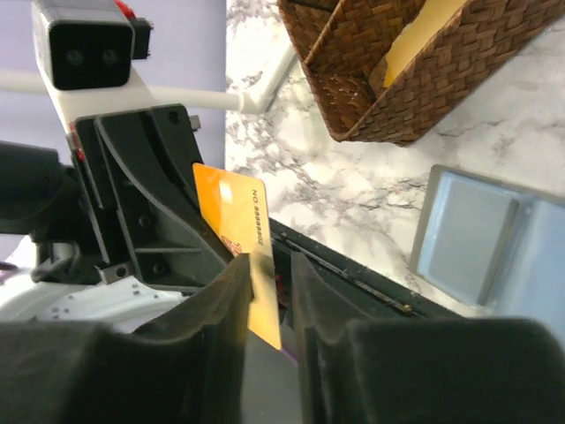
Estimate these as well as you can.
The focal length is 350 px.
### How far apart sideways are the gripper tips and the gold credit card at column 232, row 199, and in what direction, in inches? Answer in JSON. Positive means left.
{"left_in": 0.7}

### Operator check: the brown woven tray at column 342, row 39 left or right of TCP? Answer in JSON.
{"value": "right"}

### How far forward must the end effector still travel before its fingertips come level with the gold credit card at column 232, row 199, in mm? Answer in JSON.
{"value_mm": 22}

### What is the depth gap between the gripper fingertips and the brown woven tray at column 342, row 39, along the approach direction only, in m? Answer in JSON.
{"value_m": 0.230}

